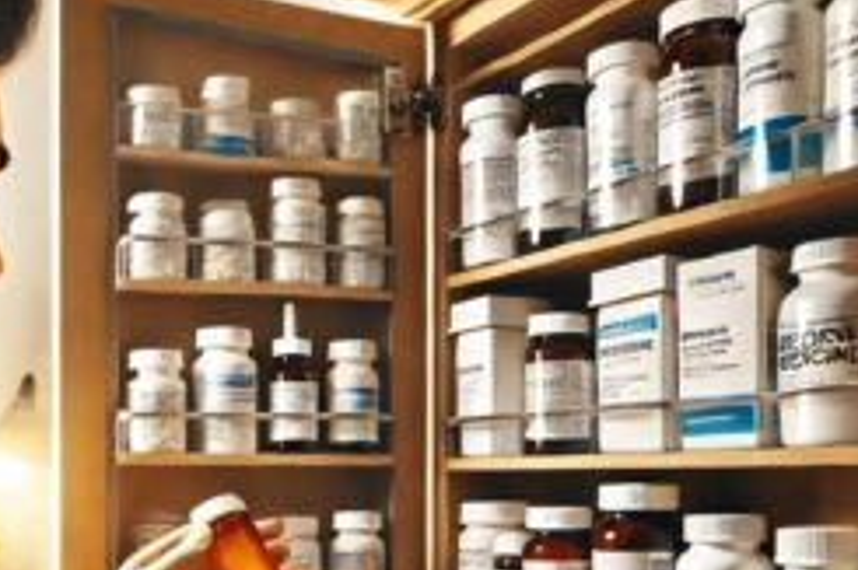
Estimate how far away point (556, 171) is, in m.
1.241
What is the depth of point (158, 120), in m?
1.336
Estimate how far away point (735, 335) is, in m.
1.051
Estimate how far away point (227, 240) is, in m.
1.373
